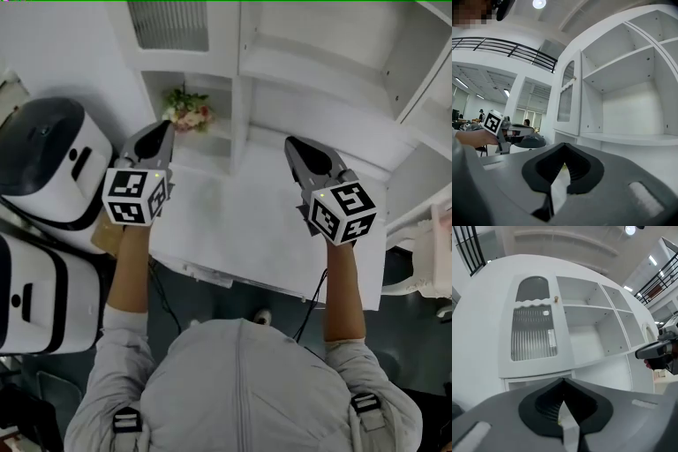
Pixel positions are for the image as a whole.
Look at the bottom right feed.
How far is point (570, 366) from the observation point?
282 mm

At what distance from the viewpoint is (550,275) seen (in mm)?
447

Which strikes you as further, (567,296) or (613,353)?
(567,296)

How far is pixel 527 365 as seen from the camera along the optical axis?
24.9 cm

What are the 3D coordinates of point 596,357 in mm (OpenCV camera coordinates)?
(251, 145, 591)

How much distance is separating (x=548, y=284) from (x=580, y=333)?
42.6cm

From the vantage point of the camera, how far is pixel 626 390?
55.9 cm

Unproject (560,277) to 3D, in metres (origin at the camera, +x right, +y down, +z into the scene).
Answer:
(-0.033, -0.464, 0.501)

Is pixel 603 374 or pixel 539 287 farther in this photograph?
pixel 603 374

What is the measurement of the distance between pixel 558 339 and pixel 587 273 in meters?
1.48

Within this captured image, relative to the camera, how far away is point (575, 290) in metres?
0.64

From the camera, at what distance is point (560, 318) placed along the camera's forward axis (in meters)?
0.34

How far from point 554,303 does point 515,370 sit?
343mm

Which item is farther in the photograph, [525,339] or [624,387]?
[624,387]

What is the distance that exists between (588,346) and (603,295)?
43.7 centimetres

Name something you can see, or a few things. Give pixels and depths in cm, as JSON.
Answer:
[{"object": "small knob", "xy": [556, 299], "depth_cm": 35.3}]

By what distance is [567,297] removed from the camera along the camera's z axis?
0.71 metres

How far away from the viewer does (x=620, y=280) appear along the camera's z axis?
3.11 meters
